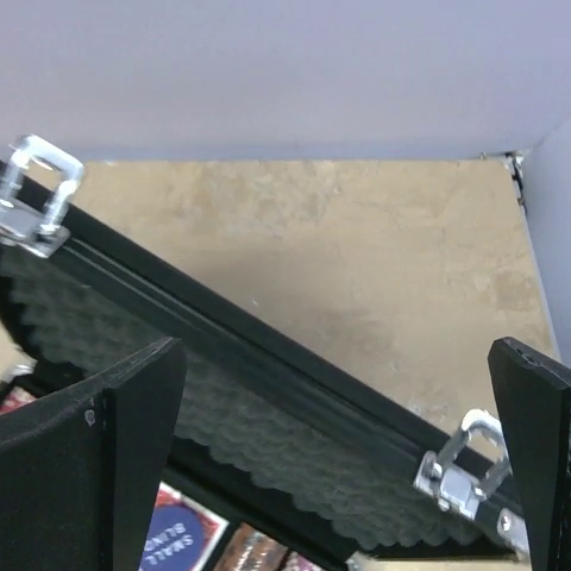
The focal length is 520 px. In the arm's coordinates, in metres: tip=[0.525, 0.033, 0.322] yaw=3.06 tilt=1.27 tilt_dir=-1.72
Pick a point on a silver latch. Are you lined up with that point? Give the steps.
Silver latch: at (26, 228)
Where the gripper would land, going straight down: (306, 387)
Error right in the image ≈ -0.110 m
Error up in the image ≈ 0.053 m
Image right, in the arm's axes = (cos(yaw), sin(yaw)) = (cos(3.06), sin(3.06)) = (-0.997, 0.082)
Image up, in the arm's axes = (-sin(yaw), cos(yaw)) = (-0.082, -0.997)
Move = error right * image right + error up * image up = -0.110 * (-0.997, 0.082) + 0.053 * (-0.082, -0.997) = (0.105, -0.062) m
Target = tip + move = (0.525, 0.033) + (0.105, -0.062) = (0.630, -0.029) m
Length of the move = sqrt(0.105^2 + (-0.062)^2) = 0.122 m
Lined up (within 0.02 m)? 0.122 >= 0.02, so no
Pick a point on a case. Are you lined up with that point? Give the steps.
Case: at (306, 457)
Where the gripper would land, going straight down: (306, 387)
Error right in the image ≈ 0.014 m
Error up in the image ≈ -0.022 m
Image right, in the arm's axes = (cos(yaw), sin(yaw)) = (cos(3.06), sin(3.06)) = (-0.997, 0.082)
Image up, in the arm's axes = (-sin(yaw), cos(yaw)) = (-0.082, -0.997)
Move = error right * image right + error up * image up = 0.014 * (-0.997, 0.082) + (-0.022) * (-0.082, -0.997) = (-0.012, 0.023) m
Target = tip + move = (0.525, 0.033) + (-0.012, 0.023) = (0.513, 0.056) m
Length of the move = sqrt((-0.012)^2 + 0.023^2) = 0.026 m
Lined up (within 0.02 m)? 0.026 >= 0.02, so no
